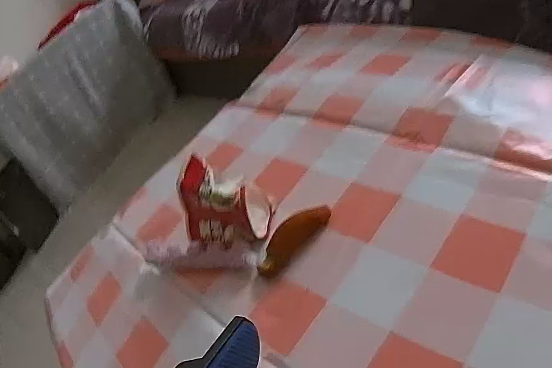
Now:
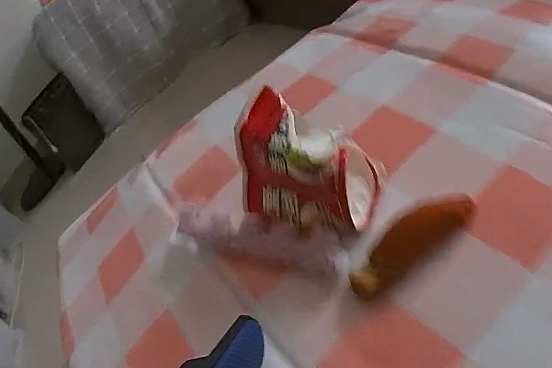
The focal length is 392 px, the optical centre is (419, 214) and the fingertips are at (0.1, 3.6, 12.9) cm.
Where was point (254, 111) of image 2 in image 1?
[187, 171]
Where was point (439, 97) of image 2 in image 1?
[312, 144]
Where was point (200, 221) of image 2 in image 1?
[160, 252]
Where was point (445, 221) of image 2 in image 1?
[312, 223]
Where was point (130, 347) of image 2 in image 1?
[118, 349]
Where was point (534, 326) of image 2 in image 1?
[370, 275]
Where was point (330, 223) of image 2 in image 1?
[242, 236]
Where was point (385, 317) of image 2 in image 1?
[280, 286]
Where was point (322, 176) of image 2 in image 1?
[232, 205]
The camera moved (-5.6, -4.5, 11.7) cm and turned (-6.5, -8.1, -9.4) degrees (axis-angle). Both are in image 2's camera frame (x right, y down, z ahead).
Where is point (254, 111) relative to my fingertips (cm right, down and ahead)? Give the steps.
Same point in image 1: (187, 171)
Lens distortion: too large to triangulate
Depth by eye ≈ 22.2 cm
Right of the camera ≈ -10.3 cm
Down from the camera ≈ -6.4 cm
Offset = (right, down, depth) - fingertips = (-10.3, -6.4, 22.2) - (0.1, 3.6, 12.9) = (-10.4, -10.0, 9.3) cm
Would the fingertips close on that exact spot? no
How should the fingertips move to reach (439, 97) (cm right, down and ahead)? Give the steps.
Same point in image 1: (312, 144)
Lens distortion: too large to triangulate
Depth by eye ≈ 29.4 cm
Right of the camera ≈ 1.5 cm
Down from the camera ≈ -9.1 cm
Offset = (right, down, depth) - fingertips = (1.5, -9.1, 29.4) - (0.1, 3.6, 12.9) = (1.4, -12.7, 16.5) cm
Would the fingertips close on that exact spot? no
